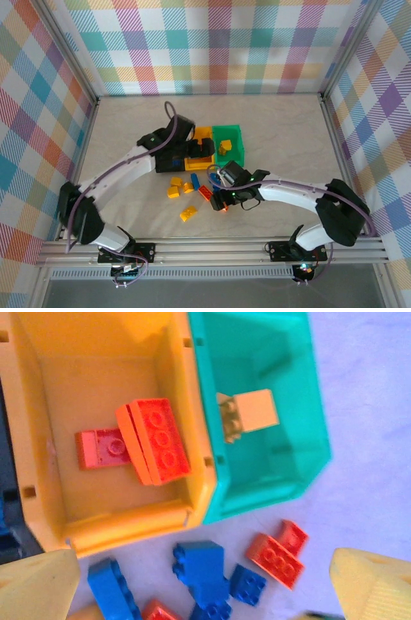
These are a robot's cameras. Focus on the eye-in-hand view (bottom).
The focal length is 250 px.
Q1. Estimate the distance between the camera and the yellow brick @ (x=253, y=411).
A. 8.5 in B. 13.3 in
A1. A.

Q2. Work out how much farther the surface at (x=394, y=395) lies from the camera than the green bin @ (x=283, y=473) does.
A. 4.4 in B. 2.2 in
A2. A.

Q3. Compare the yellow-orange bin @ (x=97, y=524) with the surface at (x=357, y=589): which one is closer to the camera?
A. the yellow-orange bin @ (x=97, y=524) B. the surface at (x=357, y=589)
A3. B.

